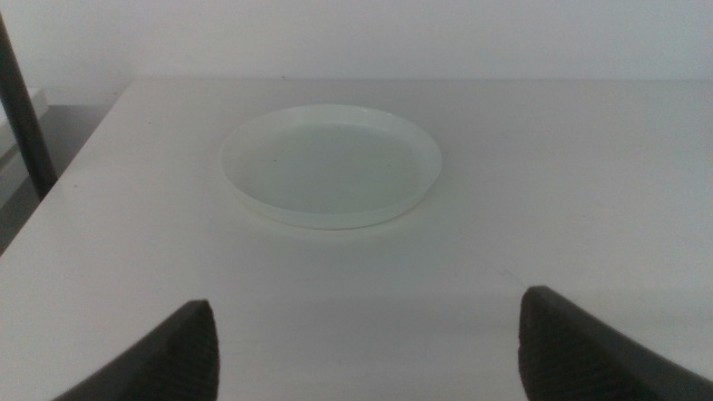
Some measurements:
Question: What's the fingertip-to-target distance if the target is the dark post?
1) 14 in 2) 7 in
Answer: 1

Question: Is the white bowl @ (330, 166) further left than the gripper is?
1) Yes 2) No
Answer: 1

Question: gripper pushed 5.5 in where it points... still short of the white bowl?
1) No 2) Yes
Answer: 2

